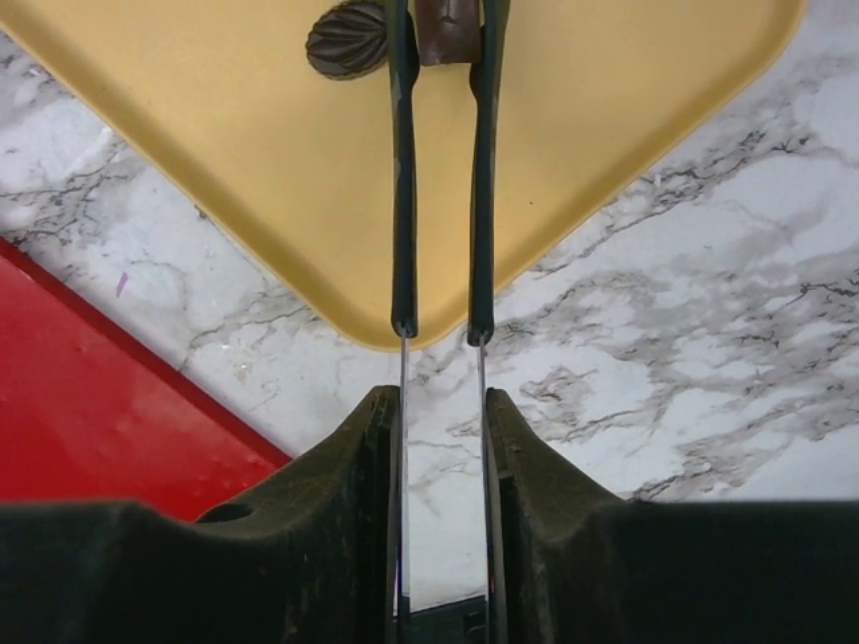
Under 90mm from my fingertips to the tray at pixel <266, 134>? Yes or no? no
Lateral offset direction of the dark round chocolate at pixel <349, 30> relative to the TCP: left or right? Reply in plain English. Measured against the claw, the dark round chocolate at pixel <349, 30> lies left.
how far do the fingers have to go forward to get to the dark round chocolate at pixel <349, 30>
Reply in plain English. Along where the gripper points, the separation between its tips and the dark round chocolate at pixel <349, 30> is 121mm.
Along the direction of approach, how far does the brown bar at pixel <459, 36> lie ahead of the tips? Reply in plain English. Projected onto the approach axis, the distance from the fingertips to the brown bar at pixel <459, 36> comes to 80mm.
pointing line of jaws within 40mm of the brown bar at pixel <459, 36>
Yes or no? no
